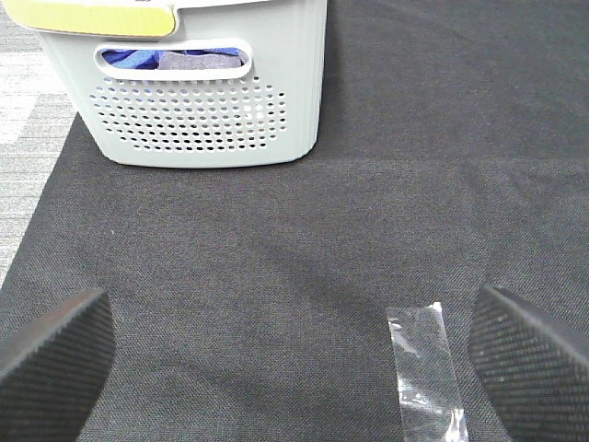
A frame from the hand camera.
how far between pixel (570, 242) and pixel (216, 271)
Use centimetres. 31.7
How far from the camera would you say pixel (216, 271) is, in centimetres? 39.8
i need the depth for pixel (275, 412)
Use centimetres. 32.9
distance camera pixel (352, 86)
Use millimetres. 544
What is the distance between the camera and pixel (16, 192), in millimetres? 1212
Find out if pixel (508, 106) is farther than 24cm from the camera yes
